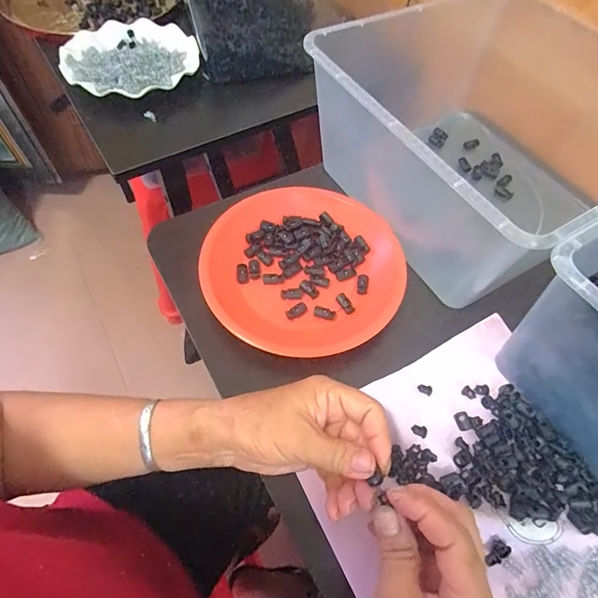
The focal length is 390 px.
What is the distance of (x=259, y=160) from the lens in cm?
68.2

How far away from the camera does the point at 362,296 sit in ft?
1.281

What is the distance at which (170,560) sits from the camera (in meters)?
0.396

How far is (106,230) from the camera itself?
1346 millimetres

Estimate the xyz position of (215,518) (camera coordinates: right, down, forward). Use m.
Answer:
(-0.167, 0.439, 0.783)

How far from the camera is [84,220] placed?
1388 millimetres

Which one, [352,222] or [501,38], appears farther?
[501,38]

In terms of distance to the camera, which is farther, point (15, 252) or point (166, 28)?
point (15, 252)

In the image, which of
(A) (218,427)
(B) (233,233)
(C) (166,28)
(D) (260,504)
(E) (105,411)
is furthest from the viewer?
(D) (260,504)

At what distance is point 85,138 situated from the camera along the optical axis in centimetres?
135.2

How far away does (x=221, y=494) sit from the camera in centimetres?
80.3

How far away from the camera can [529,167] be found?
497mm

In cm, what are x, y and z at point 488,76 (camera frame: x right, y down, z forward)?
(26.8, -31.5, 55.5)

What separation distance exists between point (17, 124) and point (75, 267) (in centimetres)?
51.6

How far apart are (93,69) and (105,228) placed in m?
0.904

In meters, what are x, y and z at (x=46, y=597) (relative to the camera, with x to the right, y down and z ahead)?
(-0.156, 0.185, 0.243)

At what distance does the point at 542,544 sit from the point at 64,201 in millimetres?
1626

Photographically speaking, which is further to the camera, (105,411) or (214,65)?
(214,65)

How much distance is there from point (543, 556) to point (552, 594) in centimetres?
2.2

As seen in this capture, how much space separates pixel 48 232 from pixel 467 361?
1475mm

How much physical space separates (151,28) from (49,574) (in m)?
0.696

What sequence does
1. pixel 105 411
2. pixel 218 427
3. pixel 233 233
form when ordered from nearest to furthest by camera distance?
pixel 218 427
pixel 105 411
pixel 233 233

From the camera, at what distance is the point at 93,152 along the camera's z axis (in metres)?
1.402
